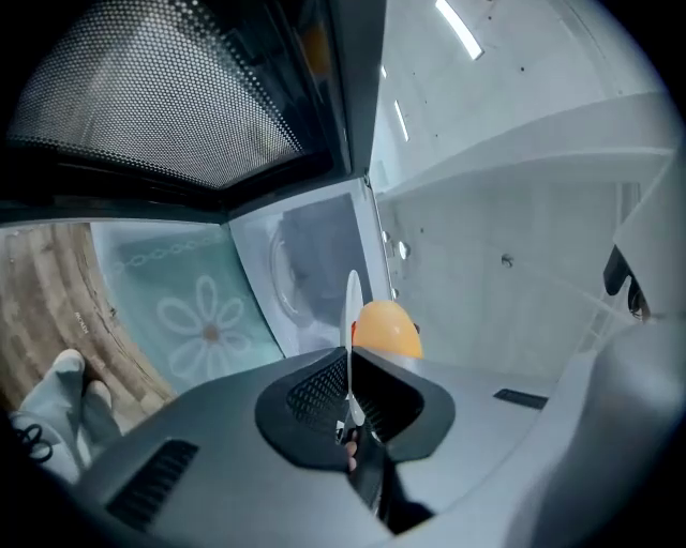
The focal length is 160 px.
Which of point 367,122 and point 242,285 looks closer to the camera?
point 367,122

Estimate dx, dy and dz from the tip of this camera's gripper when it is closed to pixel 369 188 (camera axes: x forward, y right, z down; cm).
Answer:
(9.2, 2.7, -16.1)

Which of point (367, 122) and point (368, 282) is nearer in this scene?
point (367, 122)

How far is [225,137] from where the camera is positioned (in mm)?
79

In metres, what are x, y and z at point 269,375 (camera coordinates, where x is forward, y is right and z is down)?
(0.065, -0.035, 0.051)

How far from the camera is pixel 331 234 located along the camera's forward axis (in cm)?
45.0

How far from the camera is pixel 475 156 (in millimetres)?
907

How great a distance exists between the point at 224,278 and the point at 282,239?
0.151 meters

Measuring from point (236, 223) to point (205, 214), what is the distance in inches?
2.28

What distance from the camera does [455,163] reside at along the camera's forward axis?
1179mm

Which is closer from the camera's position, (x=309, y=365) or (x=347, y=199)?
(x=309, y=365)

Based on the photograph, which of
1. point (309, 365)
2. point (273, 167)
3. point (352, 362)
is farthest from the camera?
point (273, 167)

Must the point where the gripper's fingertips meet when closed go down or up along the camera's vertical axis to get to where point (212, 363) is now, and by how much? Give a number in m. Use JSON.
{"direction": "down", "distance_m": 0.070}

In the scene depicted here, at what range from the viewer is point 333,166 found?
0.142 metres

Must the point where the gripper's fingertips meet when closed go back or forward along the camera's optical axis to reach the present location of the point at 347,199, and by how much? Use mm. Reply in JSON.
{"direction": "forward", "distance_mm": 97}

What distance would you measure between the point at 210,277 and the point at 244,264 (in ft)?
0.200

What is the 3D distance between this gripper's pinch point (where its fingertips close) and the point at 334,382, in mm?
31

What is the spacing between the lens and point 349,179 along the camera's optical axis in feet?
0.596

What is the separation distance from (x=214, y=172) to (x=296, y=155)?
0.254 ft

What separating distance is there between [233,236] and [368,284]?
229 millimetres

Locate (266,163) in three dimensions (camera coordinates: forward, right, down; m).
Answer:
(0.126, -0.071, -0.098)

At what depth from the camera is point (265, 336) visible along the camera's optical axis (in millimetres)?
277

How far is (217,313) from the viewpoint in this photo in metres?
0.189

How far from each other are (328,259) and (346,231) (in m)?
0.097

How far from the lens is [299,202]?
0.672 feet

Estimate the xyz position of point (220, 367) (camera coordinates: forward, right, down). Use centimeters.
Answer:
(16.7, -16.7, 13.4)

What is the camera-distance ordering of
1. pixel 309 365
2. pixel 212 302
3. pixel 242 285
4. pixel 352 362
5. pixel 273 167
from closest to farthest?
1. pixel 309 365
2. pixel 352 362
3. pixel 273 167
4. pixel 212 302
5. pixel 242 285
